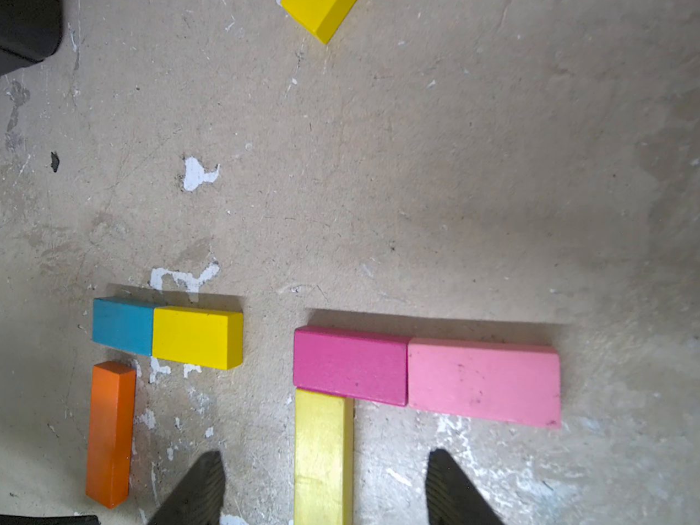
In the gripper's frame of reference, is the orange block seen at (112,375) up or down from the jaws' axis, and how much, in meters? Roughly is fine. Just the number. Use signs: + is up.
-0.09
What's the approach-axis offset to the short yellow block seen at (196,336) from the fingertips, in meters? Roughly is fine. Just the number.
0.12
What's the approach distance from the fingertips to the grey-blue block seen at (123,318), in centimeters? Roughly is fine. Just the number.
15
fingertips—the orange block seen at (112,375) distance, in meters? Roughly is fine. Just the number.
0.22
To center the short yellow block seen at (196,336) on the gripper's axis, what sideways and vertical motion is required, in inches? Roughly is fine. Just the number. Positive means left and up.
3, -2
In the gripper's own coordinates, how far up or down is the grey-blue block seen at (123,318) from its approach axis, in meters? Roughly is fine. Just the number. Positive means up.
-0.06
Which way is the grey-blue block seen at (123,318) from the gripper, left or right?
left
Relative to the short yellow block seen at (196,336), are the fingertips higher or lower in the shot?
lower
